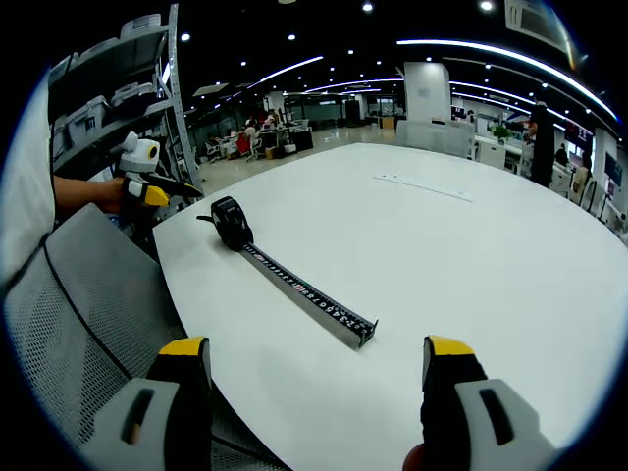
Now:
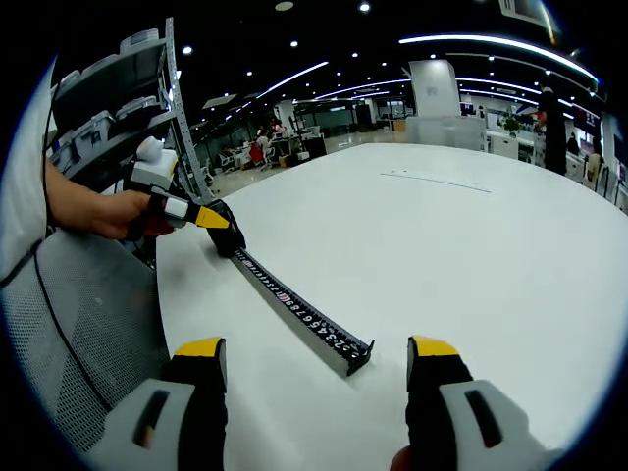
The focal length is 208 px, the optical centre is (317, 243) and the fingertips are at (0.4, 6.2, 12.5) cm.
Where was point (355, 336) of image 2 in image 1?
[363, 317]
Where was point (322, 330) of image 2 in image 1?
[335, 313]
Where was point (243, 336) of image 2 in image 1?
[258, 325]
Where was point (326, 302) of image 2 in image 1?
[335, 292]
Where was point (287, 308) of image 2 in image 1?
[303, 297]
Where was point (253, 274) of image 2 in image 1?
[267, 267]
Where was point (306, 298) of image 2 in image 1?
[318, 288]
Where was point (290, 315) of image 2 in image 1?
[307, 302]
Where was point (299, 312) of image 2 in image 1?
[314, 299]
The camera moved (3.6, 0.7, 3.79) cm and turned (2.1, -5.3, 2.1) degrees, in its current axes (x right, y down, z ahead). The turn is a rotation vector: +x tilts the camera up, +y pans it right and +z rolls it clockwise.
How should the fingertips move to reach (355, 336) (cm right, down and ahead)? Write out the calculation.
In image 1: (363, 317)
Lens distortion: small
With the camera's turn undone = (363, 317) rotated by (-2.1, 5.3, -2.1) degrees = (387, 326)
Shift in x = 387 - 355 = 32 px
Pixels from centre = 387 - 317 = 70 px
Depth = (focal length * move right - pixels from centre * move ahead) / shift = (208 * 3.6 - 70 * 3.79) / 32 = (748.8 - 265.3) / 32 = 483.5 / 32 = 15.1 cm
Right of the camera ~ 3.0 cm
Down from the camera ~ 7.4 cm
Offset = (right, down, depth) - fingertips = (3.0, 7.4, 15.1) - (0.4, 6.2, 12.5) = (2.6, 1.2, 2.6) cm
Between the fingers? no
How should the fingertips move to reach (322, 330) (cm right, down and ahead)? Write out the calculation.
In image 1: (335, 313)
Lens distortion: small
With the camera's turn undone = (335, 313) rotated by (-2.1, 5.3, -2.1) degrees = (358, 321)
Shift in x = 358 - 322 = 36 px
Pixels from centre = 358 - 317 = 41 px
Depth = (focal length * move right - pixels from centre * move ahead) / shift = (208 * 3.6 - 41 * 3.79) / 36 = (748.8 - 155.39) / 36 = 593.41 / 36 = 16.5 cm
Right of the camera ~ 0.4 cm
Down from the camera ~ 7.4 cm
Offset = (right, down, depth) - fingertips = (0.4, 7.4, 16.5) - (0.4, 6.2, 12.5) = (0.0, 1.2, 4.0) cm
Between the fingers? no
